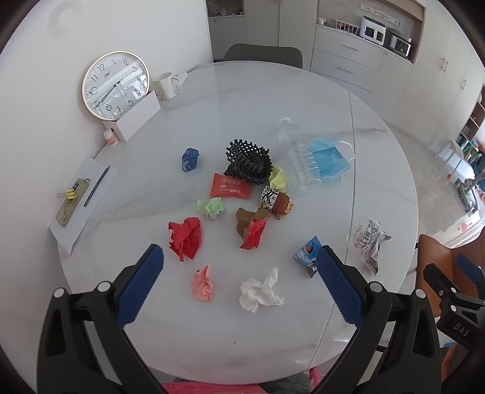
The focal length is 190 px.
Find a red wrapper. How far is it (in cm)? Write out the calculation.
Pixel: (224, 186)
Edges: (212, 185), (250, 193)
Apparent span = sqrt((250 - 212)**2 + (193 - 185)**2) = 39 px
Physical span ~ 8.2 cm
Distance = focal length * physical span / apparent span = 190 * 8.2 / 39 = 39.9 cm
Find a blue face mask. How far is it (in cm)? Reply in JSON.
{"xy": [332, 164], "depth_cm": 38.0}
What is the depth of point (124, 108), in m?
0.501
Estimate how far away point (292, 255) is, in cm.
32.3
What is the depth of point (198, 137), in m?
0.500
